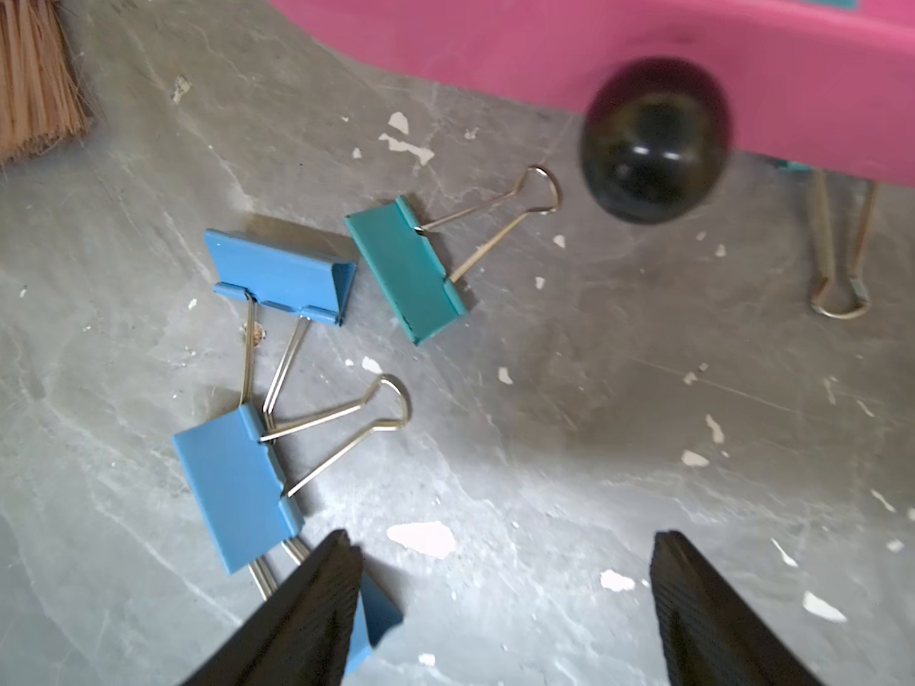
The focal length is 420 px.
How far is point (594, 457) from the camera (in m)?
0.17
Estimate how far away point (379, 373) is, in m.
0.17
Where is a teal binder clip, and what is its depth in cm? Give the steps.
Location: (387, 230)
Edge pixels: (379, 282), (557, 182)
Size in the image = sqrt((557 - 379)^2 + (282 - 182)^2) = 204 px
True size ≈ 8.1 cm
Depth = focal length * true size / size in the image = 420 * 8.1 / 204 = 16.7 cm
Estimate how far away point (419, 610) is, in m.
0.17
